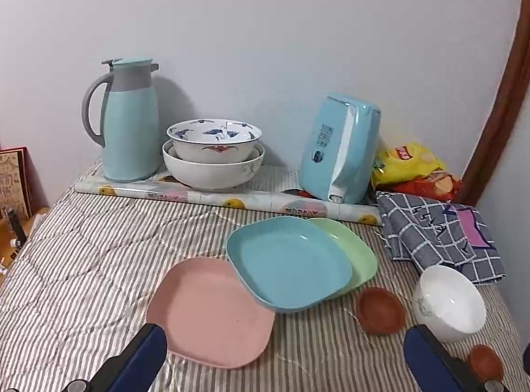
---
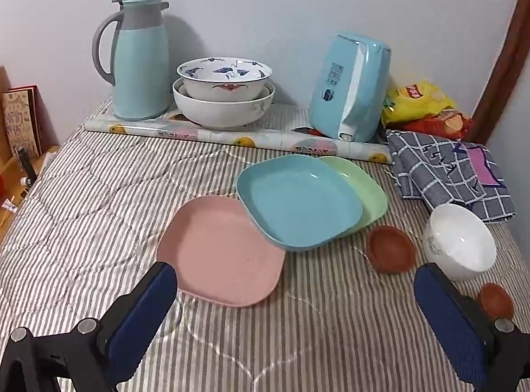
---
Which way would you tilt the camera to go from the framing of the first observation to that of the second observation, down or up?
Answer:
down
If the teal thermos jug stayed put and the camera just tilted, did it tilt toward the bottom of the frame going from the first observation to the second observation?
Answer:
yes
